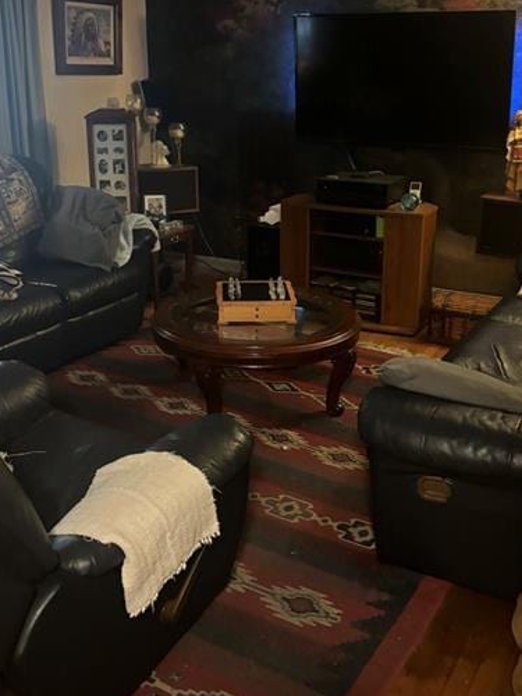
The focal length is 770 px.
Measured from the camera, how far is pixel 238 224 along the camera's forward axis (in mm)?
5638

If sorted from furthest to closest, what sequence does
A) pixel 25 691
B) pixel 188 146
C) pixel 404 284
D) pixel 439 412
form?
pixel 188 146, pixel 404 284, pixel 439 412, pixel 25 691

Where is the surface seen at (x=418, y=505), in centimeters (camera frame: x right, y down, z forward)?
(46, 46, 232)

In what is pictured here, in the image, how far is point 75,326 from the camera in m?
3.93

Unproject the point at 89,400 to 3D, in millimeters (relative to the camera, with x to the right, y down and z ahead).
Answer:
(-800, 241, 3610)

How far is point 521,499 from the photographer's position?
7.05 ft

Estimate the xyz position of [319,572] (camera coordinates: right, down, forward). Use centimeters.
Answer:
(18, 70, 247)

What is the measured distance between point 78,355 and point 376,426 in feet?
7.28

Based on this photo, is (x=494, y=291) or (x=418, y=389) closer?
(x=418, y=389)

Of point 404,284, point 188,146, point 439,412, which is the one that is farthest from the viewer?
point 188,146

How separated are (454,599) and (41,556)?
52.4 inches

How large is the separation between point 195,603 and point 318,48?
3616 mm

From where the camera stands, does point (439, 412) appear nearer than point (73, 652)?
No

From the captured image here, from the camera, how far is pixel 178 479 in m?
1.89

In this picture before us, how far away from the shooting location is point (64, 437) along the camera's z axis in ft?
7.88

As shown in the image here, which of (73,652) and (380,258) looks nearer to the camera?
(73,652)

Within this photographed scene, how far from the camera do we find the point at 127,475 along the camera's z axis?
1883mm

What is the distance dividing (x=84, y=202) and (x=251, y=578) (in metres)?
2.63

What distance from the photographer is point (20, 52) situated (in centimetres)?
450

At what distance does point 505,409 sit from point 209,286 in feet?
11.2

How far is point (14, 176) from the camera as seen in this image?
14.0ft

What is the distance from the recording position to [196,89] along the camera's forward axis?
215 inches

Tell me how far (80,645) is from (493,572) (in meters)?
1.22
